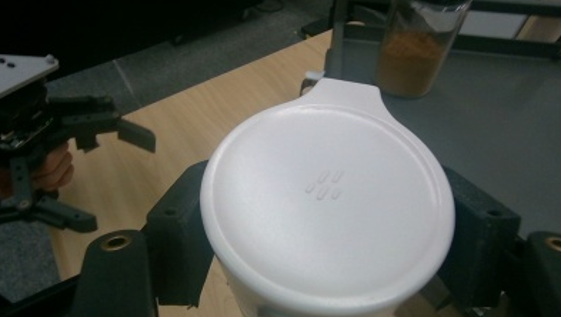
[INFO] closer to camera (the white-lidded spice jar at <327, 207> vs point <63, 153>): white-lidded spice jar at <327, 207>
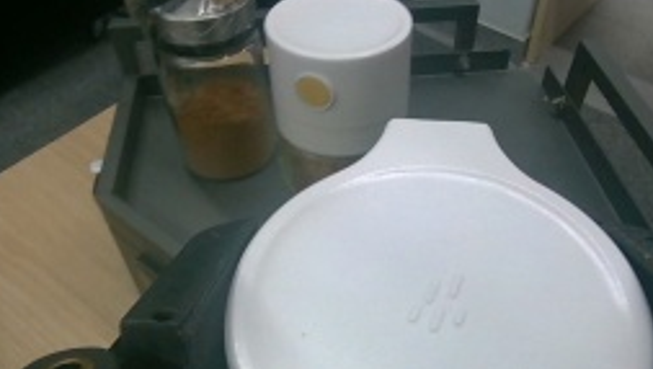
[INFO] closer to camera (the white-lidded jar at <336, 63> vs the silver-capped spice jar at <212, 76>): white-lidded jar
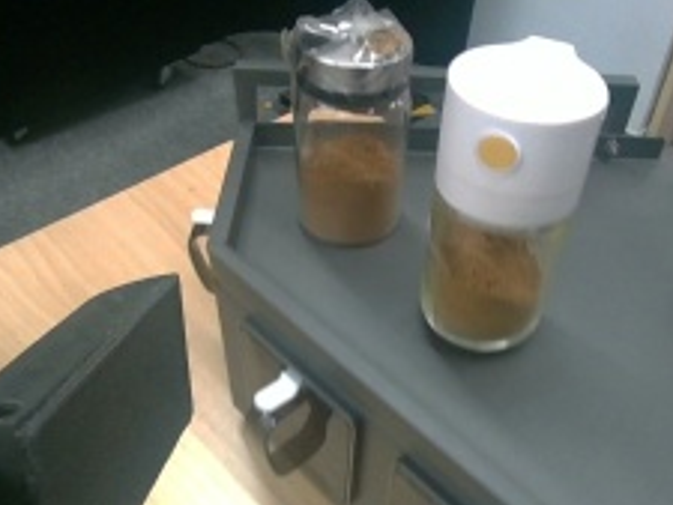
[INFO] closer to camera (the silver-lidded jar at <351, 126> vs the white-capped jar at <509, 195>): white-capped jar
